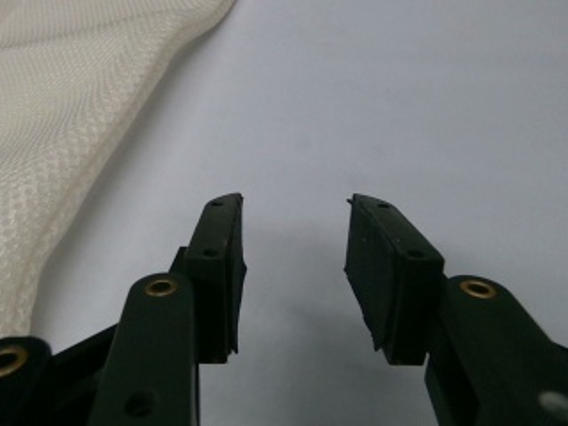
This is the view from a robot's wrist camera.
Camera distance of the point at (327, 27)?
(A) 362 millimetres
(B) 596 millimetres
(C) 981 millimetres
(D) 220 millimetres
(D)
Could you estimate how far the point at (499, 110) is from the camera?
(A) 173 millimetres
(B) 325 millimetres
(C) 92 millimetres
(A)
The point at (483, 189) further away than the point at (233, 123)?
(A) No
(B) Yes
(A)
Camera-to-point at (6, 173) range?
(A) 155 millimetres
(B) 73 millimetres
(C) 34 millimetres
(A)
Estimate depth: the point at (471, 199).
(A) 148 millimetres
(B) 289 millimetres
(A)
